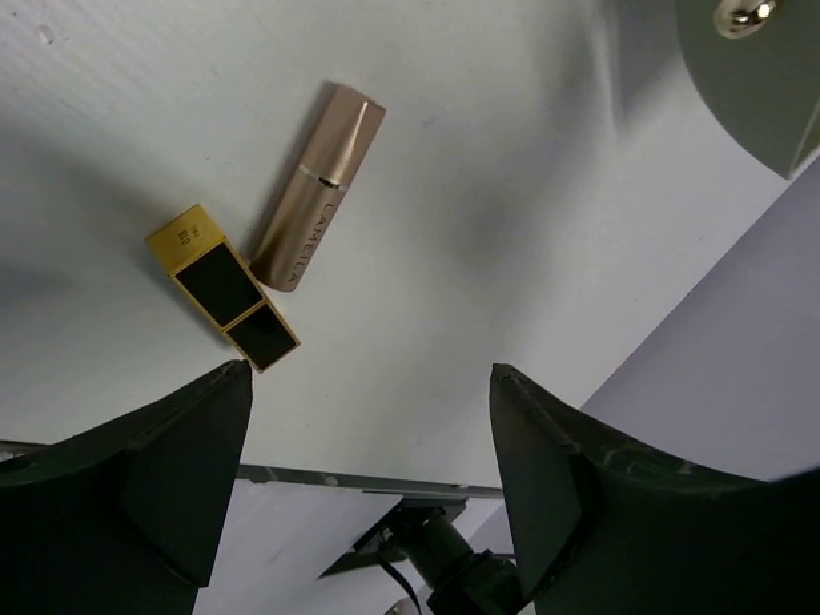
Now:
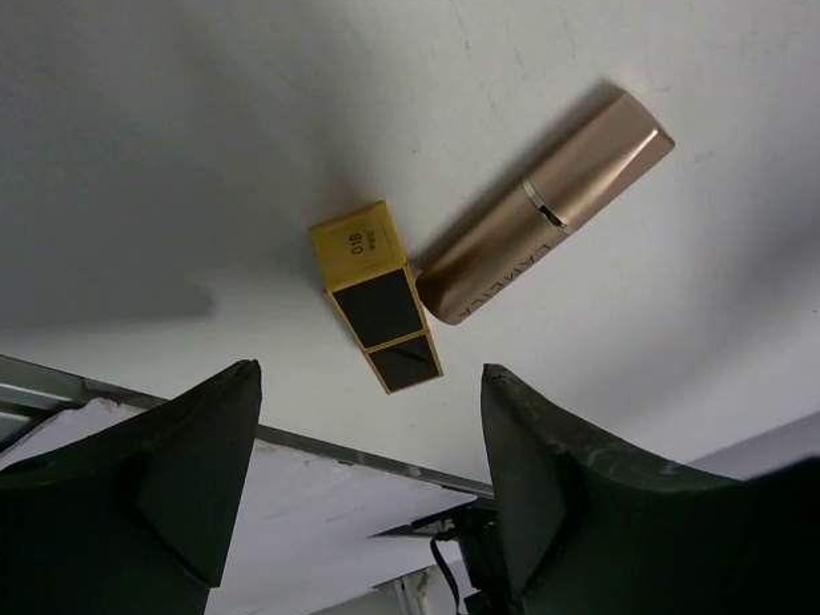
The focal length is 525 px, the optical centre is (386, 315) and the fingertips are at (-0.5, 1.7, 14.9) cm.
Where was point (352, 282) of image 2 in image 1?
[188, 263]
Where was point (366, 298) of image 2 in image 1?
[205, 276]
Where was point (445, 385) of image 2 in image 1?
[312, 363]
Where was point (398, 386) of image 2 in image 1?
[266, 363]
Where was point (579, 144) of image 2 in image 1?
[324, 126]
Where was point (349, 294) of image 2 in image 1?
[190, 274]
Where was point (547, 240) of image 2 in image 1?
[329, 199]
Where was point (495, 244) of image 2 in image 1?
[294, 215]
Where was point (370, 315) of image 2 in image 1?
[214, 292]
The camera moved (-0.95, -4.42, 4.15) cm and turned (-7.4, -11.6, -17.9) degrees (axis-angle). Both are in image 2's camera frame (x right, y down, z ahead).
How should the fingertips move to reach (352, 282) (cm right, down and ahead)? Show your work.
Same point in image 1: (188, 263)
Lens distortion: small
Without the rotation = (188, 263) rotated by (7.4, 11.6, 17.9) degrees = (332, 157)
Shift in y = 157 − 282 = -125 px
Pixels from centre = 157 − 315 = -158 px
Depth = (focal length × move down − pixels from centre × move ahead) / shift = (525 × (-4.42) − (-158) × 4.15) / (-125) = (-2320.5 − (-655.7)) / (-125) = -1664.8 / (-125) = 13.3 cm
Right of the camera = (x − centre x) × depth / focal length = (352 − 386) × 13.3 / 525 = -0.9 cm
Down from the camera = (y − centre y) × depth / focal length = (282 − 315) × 13.3 / 525 = -0.8 cm
From the fingertips = (right, down, depth) − fingertips = (-0.9, -0.8, 13.3) − (-0.5, 1.7, 14.9) = (-0.4, -2.5, -1.6) cm
Is that point where the fingertips would close? no
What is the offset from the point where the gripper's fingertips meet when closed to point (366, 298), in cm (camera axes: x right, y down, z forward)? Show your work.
Same point in image 1: (205, 276)
Lens distortion: small
Without the rotation = (205, 276) rotated by (7.4, 11.6, 17.9) degrees = (344, 174)
Shift in y = 174 − 298 = -124 px
Pixels from centre = 174 − 315 = -141 px
Depth = (focal length × move down − pixels from centre × move ahead) / shift = (525 × (-4.42) − (-141) × 4.15) / (-124) = (-2320.5 − (-585.15)) / (-124) = -1735.35 / (-124) = 14.0 cm
Right of the camera = (x − centre x) × depth / focal length = (366 − 386) × 14.0 / 525 = -0.5 cm
Down from the camera = (y − centre y) × depth / focal length = (298 − 315) × 14.0 / 525 = -0.5 cm
From the fingertips = (right, down, depth) − fingertips = (-0.5, -0.5, 14.0) − (-0.5, 1.7, 14.9) = (0.0, -2.2, -0.9) cm
Is that point where the fingertips would close? no
